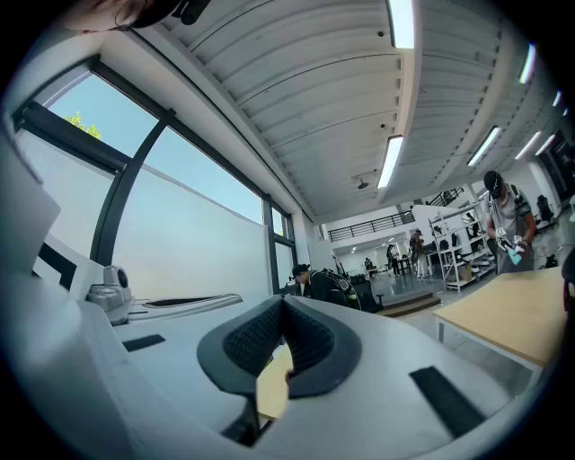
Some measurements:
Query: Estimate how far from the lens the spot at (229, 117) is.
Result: ~3.5ft
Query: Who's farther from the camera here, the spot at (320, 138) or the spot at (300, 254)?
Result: The spot at (300, 254)
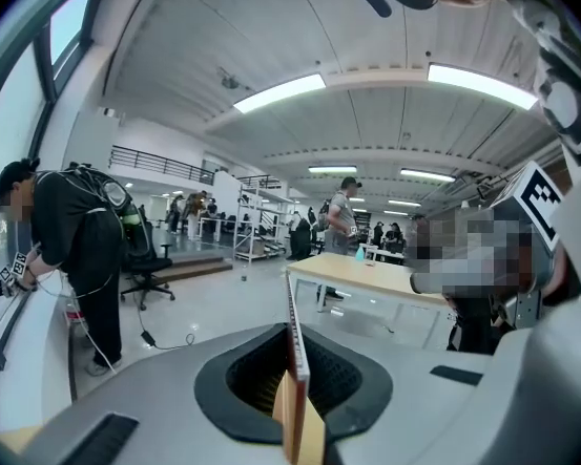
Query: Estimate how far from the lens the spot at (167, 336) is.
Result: ~3.1ft
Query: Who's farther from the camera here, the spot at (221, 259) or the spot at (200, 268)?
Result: The spot at (221, 259)
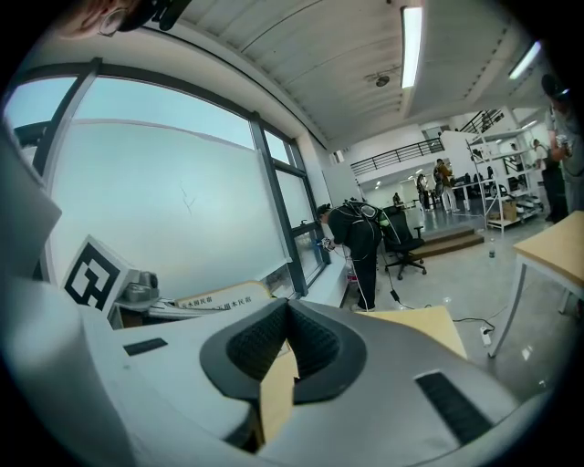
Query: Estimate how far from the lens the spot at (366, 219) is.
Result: ~4.1ft
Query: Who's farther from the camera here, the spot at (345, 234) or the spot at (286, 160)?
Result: The spot at (286, 160)
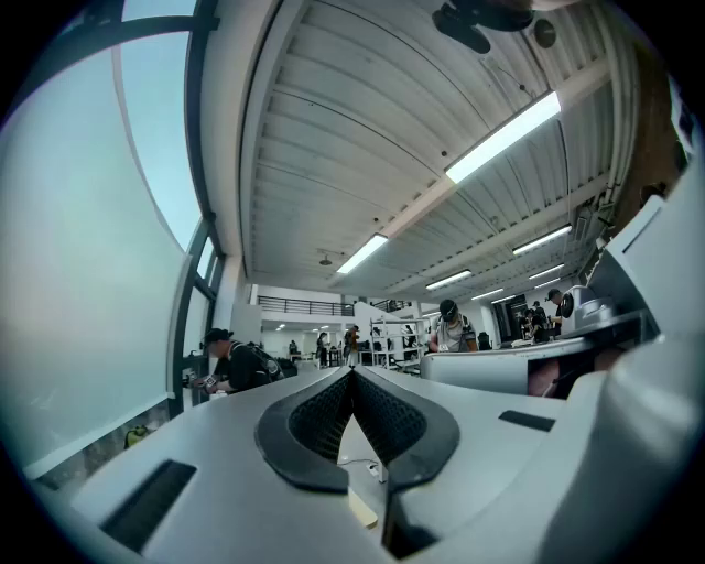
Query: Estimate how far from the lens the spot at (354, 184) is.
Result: ~5.3ft
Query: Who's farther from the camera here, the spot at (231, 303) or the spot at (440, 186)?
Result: The spot at (231, 303)
